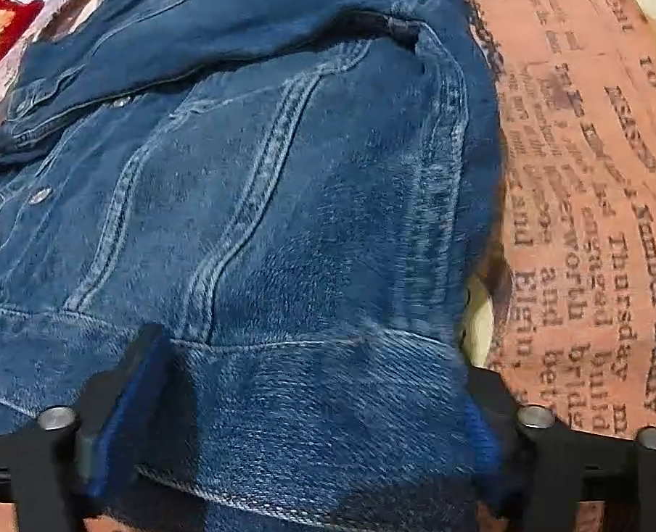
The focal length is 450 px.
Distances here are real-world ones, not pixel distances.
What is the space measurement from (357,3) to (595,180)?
16.0 cm

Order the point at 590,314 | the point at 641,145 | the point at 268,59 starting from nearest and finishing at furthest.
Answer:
the point at 590,314
the point at 641,145
the point at 268,59

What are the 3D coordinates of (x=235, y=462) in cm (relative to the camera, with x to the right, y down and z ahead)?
(-2.0, 4.5, 9.3)

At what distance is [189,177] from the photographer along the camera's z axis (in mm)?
174

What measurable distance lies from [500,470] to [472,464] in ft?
0.049

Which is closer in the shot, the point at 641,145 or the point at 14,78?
the point at 641,145

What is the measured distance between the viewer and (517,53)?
22.0cm

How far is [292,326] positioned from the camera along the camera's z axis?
0.394 ft

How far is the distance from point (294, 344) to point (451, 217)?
60 mm

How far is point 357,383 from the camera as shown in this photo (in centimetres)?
10.4

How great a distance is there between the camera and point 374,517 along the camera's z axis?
81 millimetres

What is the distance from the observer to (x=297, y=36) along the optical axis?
0.235 meters

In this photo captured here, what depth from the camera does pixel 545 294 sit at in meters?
0.132

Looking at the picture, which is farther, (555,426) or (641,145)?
(641,145)

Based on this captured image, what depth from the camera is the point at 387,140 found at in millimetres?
155

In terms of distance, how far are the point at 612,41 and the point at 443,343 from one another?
0.724 feet

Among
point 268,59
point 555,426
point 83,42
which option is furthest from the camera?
point 83,42

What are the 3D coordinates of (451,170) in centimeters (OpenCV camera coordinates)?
(4.1, -3.0, 14.0)

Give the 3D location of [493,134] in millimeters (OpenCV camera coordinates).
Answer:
(61, -46, 149)

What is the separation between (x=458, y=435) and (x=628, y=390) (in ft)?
0.230

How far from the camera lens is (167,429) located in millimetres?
102

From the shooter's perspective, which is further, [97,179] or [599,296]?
[97,179]

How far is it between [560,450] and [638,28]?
0.858ft
